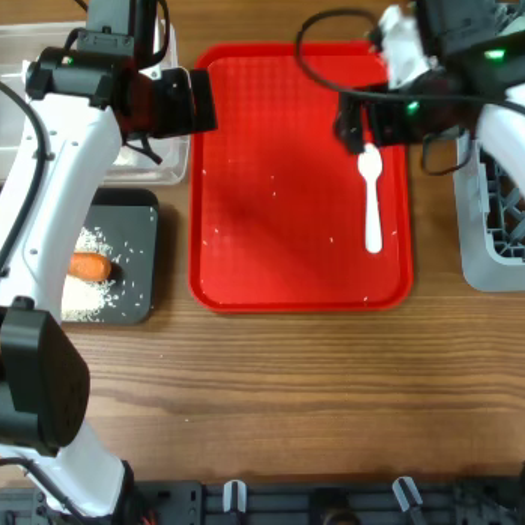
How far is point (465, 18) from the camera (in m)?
0.593
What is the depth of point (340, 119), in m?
0.754
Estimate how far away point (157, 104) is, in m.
0.670
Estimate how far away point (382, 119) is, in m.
0.700
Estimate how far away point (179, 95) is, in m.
0.716
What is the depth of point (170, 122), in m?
0.719
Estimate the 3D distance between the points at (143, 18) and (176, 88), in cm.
11.0
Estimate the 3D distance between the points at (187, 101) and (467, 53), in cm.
30.4
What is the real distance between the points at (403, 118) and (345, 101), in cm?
6.3
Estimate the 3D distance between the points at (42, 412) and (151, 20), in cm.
35.9
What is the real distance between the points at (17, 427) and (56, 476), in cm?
12.0
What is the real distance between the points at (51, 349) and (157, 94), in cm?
31.8
